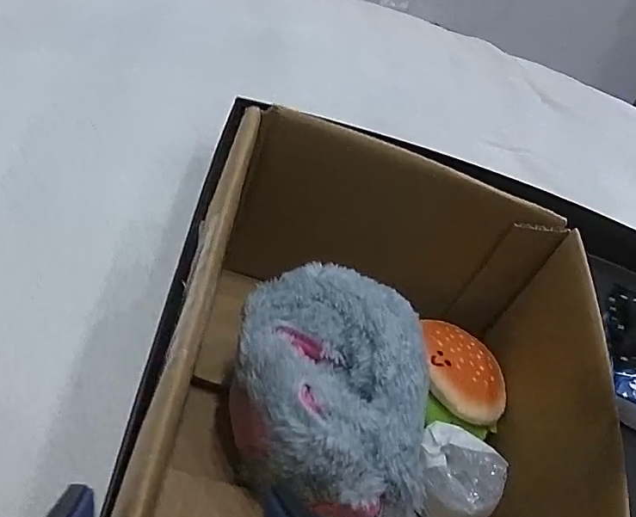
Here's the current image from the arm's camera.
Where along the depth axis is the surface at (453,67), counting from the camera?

59.6 centimeters

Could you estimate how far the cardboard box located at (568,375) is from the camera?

23.5 centimeters

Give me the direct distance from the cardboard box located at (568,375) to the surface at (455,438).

5.2 centimeters

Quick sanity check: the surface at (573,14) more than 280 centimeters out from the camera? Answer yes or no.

no

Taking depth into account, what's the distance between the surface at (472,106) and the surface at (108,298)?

38.8 centimeters

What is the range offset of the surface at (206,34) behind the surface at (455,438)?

27.1 centimeters

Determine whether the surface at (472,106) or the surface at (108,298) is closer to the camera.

the surface at (108,298)

